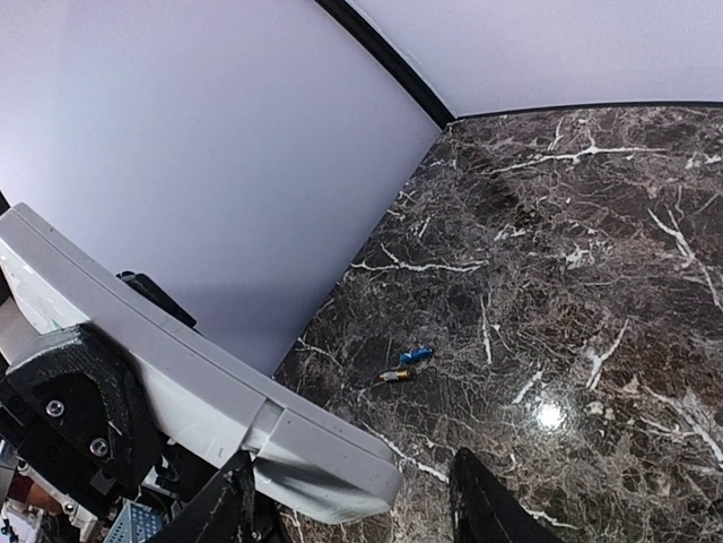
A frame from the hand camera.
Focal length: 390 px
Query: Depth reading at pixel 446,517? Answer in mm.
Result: Looking through the camera, pixel 446,517 is about 297 mm away.
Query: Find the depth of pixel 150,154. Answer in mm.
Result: Along the camera's viewing axis, pixel 150,154 is 547 mm out.
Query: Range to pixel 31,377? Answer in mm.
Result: The estimated depth of pixel 31,377 from the camera is 100 mm.
